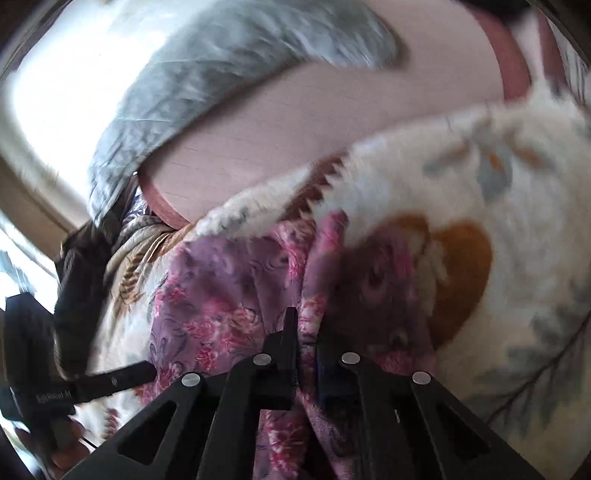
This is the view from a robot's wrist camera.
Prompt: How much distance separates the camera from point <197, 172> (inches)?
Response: 13.5 inches.

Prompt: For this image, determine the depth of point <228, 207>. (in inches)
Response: 13.0 inches.

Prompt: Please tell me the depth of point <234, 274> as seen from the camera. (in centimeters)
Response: 15.6 centimeters.

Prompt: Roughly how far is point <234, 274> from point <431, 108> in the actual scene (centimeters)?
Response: 30.3 centimeters.

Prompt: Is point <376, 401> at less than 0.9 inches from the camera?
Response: Nope.

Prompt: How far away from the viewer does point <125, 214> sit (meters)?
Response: 0.481 meters.

